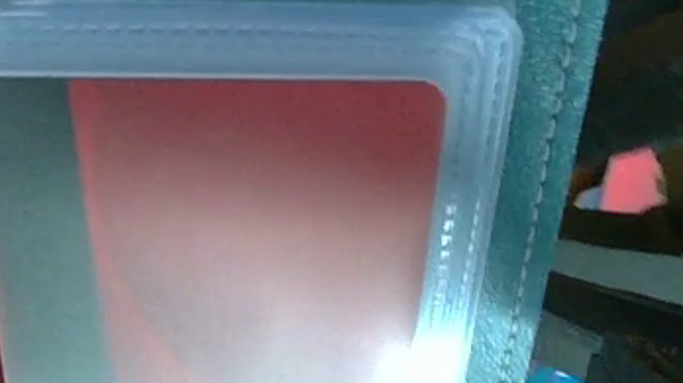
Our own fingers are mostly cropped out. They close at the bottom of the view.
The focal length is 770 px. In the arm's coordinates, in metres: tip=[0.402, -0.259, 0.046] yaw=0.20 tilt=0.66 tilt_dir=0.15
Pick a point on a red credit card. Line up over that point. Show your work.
Red credit card: at (242, 266)
Spot straight below the gripper: (265, 360)
Gap right in the image ≈ -0.002 m
Gap up in the image ≈ 0.015 m
Image right, in the arm's axes = (cos(yaw), sin(yaw)) = (cos(0.20), sin(0.20)) = (0.980, 0.199)
Image up, in the arm's axes = (-sin(yaw), cos(yaw)) = (-0.199, 0.980)
Move = gap right * image right + gap up * image up = -0.002 * (0.980, 0.199) + 0.015 * (-0.199, 0.980) = (-0.005, 0.014) m
Goal = tip + move = (0.402, -0.259) + (-0.005, 0.014) = (0.397, -0.245) m
Distance to move = sqrt((-0.005)^2 + 0.014^2) = 0.015 m
Lined up before moving (within 0.02 m)? 0.015 < 0.02, so yes
